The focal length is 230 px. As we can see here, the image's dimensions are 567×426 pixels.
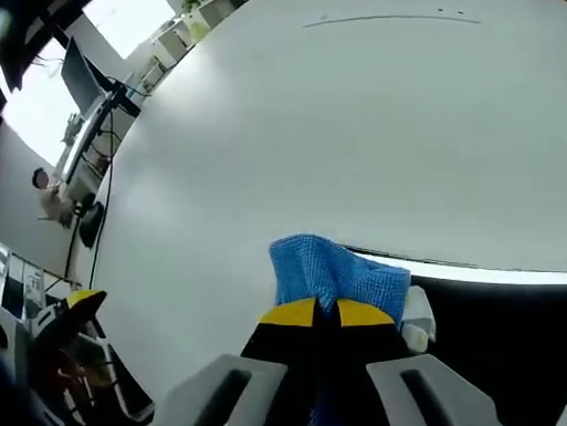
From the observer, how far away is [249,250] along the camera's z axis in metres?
0.181

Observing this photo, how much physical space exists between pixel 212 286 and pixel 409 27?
0.398 meters

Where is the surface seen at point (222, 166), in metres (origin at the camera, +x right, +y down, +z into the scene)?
(-0.064, -0.047, 0.235)

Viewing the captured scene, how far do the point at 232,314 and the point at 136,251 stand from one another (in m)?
0.179

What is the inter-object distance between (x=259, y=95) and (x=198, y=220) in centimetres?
16.6

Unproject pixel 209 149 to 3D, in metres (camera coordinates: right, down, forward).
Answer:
(-0.089, -0.072, 0.259)

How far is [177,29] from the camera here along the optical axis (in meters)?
2.848

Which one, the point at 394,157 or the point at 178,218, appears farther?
the point at 178,218

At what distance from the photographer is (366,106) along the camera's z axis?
18.6 centimetres

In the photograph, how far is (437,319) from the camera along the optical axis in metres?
0.097

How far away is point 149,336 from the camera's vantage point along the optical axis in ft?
0.652

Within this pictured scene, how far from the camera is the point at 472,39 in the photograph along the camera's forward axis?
0.161 meters

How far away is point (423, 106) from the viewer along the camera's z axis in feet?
0.526

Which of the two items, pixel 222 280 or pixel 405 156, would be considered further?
pixel 222 280

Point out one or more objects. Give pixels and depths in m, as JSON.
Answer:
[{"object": "bunched blue microfibre cleaning cloth", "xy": [334, 268], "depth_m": 0.114}, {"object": "round white table", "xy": [389, 115], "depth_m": 0.172}]

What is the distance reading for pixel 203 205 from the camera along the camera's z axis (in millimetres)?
225

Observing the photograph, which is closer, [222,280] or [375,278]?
[375,278]

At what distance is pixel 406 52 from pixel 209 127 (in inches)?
10.37
